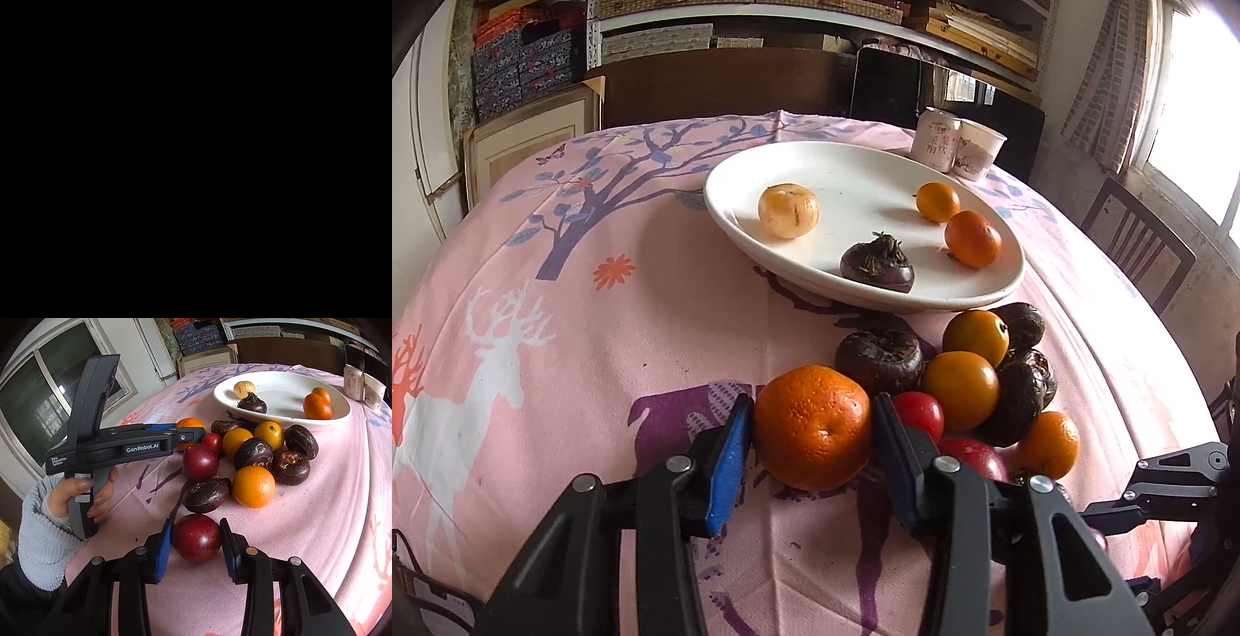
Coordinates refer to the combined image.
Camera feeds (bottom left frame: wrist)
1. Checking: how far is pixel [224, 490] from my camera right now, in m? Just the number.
0.123
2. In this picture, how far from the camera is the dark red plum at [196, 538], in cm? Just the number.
9.7
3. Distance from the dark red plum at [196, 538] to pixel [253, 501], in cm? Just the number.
5.4
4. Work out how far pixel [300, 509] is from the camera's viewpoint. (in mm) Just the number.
110
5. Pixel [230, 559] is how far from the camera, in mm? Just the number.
77
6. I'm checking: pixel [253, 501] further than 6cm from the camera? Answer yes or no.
Yes
